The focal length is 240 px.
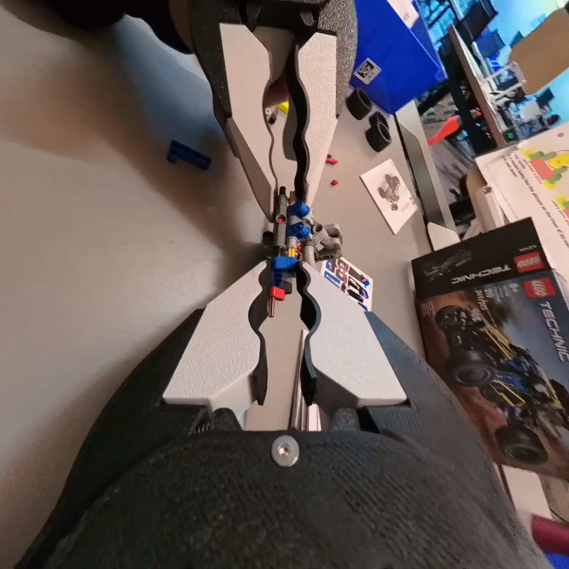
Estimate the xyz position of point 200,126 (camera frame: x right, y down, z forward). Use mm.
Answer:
(-74, -140, 211)

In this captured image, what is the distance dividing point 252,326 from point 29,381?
11.3cm

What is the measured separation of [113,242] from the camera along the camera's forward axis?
0.482 feet

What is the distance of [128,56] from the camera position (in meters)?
0.19

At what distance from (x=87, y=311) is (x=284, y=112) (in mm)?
294

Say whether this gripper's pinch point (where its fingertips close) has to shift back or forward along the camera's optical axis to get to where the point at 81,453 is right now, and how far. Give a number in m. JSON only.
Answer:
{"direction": "back", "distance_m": 0.100}

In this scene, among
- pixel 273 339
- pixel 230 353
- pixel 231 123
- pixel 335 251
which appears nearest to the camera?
pixel 230 353

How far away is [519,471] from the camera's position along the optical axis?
0.41m

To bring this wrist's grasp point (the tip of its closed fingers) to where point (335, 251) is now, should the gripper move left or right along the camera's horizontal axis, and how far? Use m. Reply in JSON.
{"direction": "right", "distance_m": 0.036}

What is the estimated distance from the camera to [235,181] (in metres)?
0.22

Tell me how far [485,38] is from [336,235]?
634.0cm

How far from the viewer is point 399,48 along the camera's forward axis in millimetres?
380

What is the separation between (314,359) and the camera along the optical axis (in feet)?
0.24

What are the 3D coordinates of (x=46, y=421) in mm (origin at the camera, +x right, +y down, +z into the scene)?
(-111, 64, 111)

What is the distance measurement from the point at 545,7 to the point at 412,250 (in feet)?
21.49

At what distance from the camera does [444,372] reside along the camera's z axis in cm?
30.4

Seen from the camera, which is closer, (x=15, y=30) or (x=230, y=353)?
(x=230, y=353)

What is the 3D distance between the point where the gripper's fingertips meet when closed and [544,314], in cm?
28.3

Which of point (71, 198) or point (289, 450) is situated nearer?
point (289, 450)

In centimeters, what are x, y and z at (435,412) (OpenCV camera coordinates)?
(3.8, 3.3, 6.0)

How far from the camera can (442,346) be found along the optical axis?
0.31m

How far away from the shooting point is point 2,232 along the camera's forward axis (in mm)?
120

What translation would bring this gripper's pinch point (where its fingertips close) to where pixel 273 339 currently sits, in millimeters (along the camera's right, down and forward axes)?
(-9, 59, 42)

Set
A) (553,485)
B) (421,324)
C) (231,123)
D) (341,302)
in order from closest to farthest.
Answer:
(341,302) < (231,123) < (421,324) < (553,485)

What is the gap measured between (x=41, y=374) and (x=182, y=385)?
10.1cm

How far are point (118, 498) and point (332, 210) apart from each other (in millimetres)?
297

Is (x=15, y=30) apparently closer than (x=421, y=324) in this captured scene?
Yes
